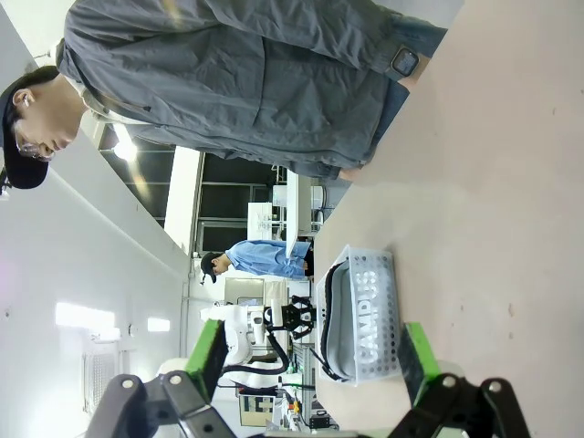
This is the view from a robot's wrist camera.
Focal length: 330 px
Input: What distance is the basket seen at (370,316) from the camera at? Use a full sentence.
Output: The basket seen at (370,316) is at a depth of 0.46 m.
Input: Could you check if the point at (540,377) is closer to the camera than 0.4 m? Write 1 for yes and 0 for no.
Output: 1
Input: Give the depth of the point at (271,17) relative to the camera. Use a full sentence.
Output: The point at (271,17) has a depth from the camera of 0.41 m.
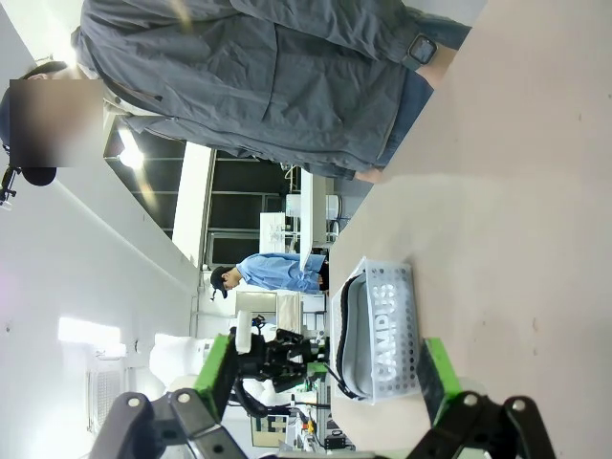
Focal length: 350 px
Input: What distance is the grey case lettered CAMPUS seen at (379,331) from the camera at? Use a full sentence.
Output: The grey case lettered CAMPUS seen at (379,331) is at a depth of 0.46 m.
Input: Could you check if the point at (109,309) is closer to the camera than 2 m? Write 1 for yes and 0 for no.
Output: 0
Input: Give the depth of the point at (80,382) relative to the camera. Use a full sentence.
Output: The point at (80,382) has a depth from the camera of 2.16 m.
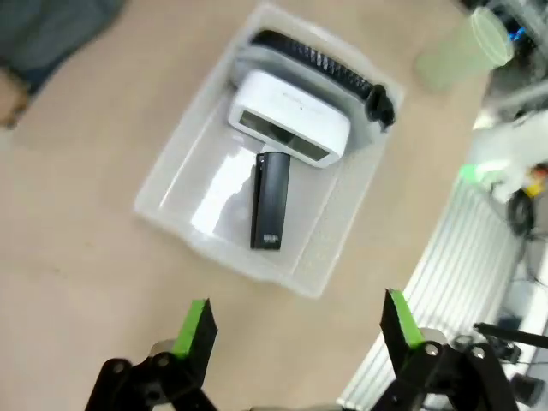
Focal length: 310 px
Input: What distance is the cup seen at (467,46) from the camera at? Use a full sentence.
Output: The cup seen at (467,46) is at a depth of 0.32 m.
Input: Could you check if the slanted stapler seen at (270,201) is closer to the camera than 0.7 m? Write 1 for yes and 0 for no.
Output: 1
Input: Give the depth of the basket seen at (214,193) relative to the camera. Use a full sentence.
Output: The basket seen at (214,193) has a depth from the camera of 0.37 m.
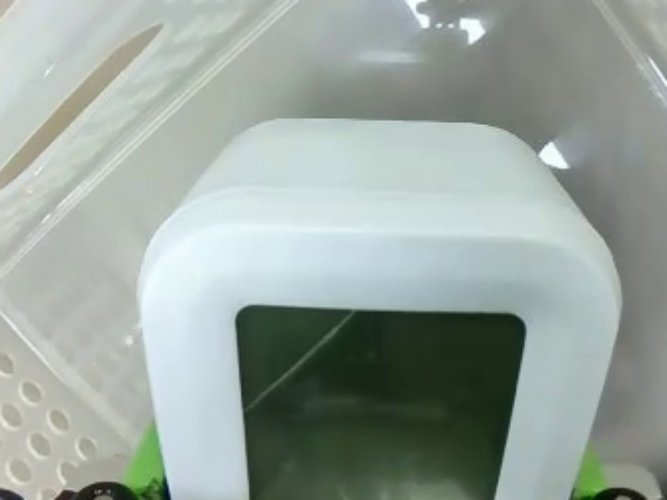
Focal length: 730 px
Input: What distance is the point at (467,109) from the camera at? Use a full sentence.
Output: The point at (467,109) is at a depth of 0.17 m.
Input: Could you check if the point at (545,302) is closer to the camera than 0.04 m? Write 1 for yes and 0 for no.
Output: 0
Input: Give the depth of the point at (43,33) relative to the camera. Use a full sentence.
Output: The point at (43,33) has a depth from the camera of 0.10 m.
